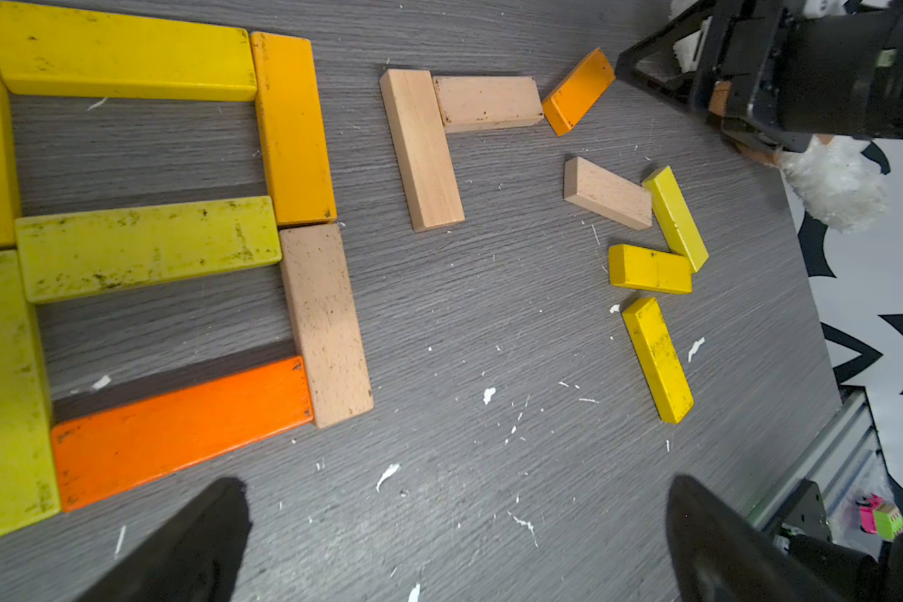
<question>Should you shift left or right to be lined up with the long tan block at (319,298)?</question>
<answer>left</answer>
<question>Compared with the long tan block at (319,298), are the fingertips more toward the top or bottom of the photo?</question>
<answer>bottom</answer>
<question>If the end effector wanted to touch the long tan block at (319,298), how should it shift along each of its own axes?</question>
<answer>6.0 cm to the left, 2.3 cm down, 11.7 cm forward</answer>
